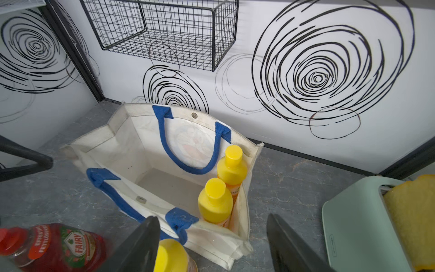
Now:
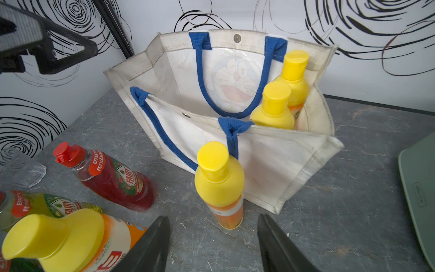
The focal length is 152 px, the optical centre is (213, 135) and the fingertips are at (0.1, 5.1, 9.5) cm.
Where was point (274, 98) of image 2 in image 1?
[213, 197]
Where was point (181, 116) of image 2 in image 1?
[136, 201]
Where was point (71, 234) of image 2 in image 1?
out of view
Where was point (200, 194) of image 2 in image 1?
out of view
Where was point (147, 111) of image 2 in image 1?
[104, 190]
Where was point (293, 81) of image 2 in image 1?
[233, 168]
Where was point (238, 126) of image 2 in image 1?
[181, 225]
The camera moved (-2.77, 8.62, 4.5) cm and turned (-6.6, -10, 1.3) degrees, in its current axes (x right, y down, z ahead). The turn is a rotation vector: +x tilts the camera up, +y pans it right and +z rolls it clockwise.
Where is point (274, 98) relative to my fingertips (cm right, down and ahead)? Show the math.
In image 1: (213, 197)
Lens distortion: small, but non-square pixels can throw off triangulation
Depth by eye ≈ 15.6 cm
Right of the camera ≈ 6.4 cm
Down from the camera ≈ -3.6 cm
Offset = (right, down, depth) − fingertips = (6.4, -3.6, 15.6) − (0.1, 5.1, 9.5) = (6.3, -8.7, 6.1) cm
Would the fingertips close on that exact spot? no
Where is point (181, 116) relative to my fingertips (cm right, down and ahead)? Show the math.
In image 1: (136, 201)
Lens distortion: small, but non-square pixels can throw off triangulation
Depth by eye ≈ 22.2 cm
Right of the camera ≈ -4.7 cm
Down from the camera ≈ -2.5 cm
Offset = (right, down, depth) − fingertips = (-4.7, -2.5, 22.2) − (0.1, 5.1, 9.5) = (-4.8, -7.6, 12.7) cm
Would the fingertips close on that exact spot? no
